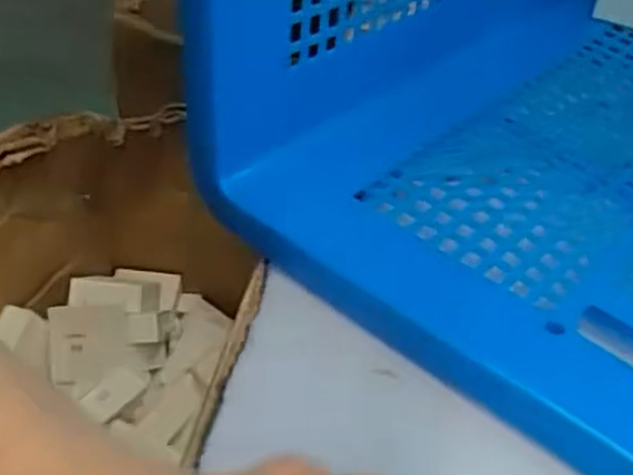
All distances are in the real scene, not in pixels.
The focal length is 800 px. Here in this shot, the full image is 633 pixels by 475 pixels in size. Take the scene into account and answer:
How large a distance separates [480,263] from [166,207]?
0.757 m

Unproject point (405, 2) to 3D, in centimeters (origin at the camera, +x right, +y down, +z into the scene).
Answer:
(5.3, -14.1, 47.5)

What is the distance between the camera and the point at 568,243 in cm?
41.7

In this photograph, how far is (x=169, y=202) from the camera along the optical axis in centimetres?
109.6

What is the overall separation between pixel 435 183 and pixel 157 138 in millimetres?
630

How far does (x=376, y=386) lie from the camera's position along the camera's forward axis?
387 mm

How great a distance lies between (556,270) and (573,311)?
31 millimetres

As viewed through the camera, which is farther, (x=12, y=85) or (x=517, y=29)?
(x=12, y=85)

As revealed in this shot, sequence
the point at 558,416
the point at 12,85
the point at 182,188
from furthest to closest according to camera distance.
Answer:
the point at 12,85, the point at 182,188, the point at 558,416

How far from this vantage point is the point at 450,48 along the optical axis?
1.747 ft

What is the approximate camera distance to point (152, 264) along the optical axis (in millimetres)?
1168

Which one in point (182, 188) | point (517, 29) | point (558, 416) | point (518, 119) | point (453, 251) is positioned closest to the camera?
point (558, 416)

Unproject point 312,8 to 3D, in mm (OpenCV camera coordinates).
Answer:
(-2, -119, 415)

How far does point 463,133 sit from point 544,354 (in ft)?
0.605

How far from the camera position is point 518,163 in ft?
1.527

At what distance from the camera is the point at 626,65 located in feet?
1.863

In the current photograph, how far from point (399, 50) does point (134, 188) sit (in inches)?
25.68

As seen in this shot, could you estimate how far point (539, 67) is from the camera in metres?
0.561

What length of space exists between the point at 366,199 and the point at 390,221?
0.80 inches

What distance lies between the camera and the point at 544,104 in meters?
0.528

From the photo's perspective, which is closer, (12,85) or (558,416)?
(558,416)

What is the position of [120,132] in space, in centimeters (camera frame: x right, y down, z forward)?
(-23.3, -12.6, 97.9)
